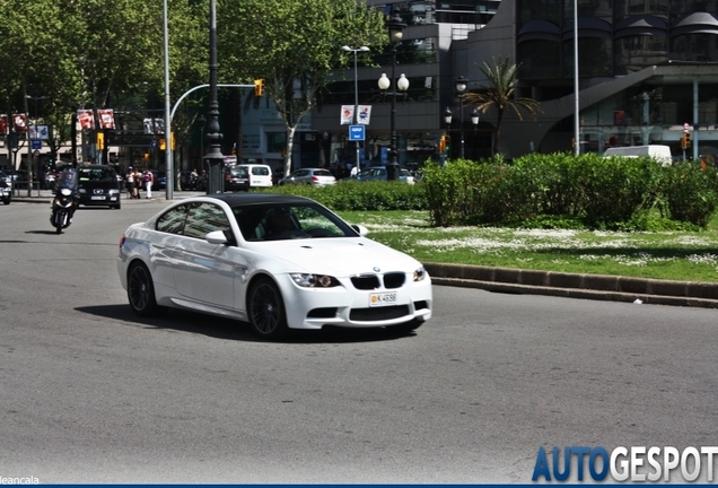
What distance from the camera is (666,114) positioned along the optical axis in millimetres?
71125

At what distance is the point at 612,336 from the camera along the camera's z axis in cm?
1163

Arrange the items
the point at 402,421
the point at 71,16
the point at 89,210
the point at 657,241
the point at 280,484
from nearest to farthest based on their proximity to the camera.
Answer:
the point at 280,484 → the point at 402,421 → the point at 657,241 → the point at 89,210 → the point at 71,16

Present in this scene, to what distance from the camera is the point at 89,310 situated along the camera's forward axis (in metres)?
13.9

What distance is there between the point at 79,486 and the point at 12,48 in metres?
61.8

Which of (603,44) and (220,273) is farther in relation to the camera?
(603,44)

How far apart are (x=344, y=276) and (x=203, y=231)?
215 centimetres

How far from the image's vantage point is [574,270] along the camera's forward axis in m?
16.2

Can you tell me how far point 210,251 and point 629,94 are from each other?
206 feet

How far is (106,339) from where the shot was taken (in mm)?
11484

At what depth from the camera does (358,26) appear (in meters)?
74.4

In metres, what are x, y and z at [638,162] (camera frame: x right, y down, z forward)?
(5.84, -1.71, 24.02)

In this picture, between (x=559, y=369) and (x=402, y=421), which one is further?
(x=559, y=369)

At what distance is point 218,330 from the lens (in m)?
12.2

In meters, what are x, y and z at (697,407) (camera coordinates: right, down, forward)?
(2.36, 1.14, 8.02)

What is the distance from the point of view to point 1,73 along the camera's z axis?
221ft

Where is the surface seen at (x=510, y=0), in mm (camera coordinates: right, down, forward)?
(10081, -16152, 76250)

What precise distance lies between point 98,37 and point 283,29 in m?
12.8

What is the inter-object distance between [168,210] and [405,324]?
318 centimetres

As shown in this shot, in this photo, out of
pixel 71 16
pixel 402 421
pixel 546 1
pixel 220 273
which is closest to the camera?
pixel 402 421

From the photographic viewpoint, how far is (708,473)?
6.31m

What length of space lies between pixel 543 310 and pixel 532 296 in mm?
1576
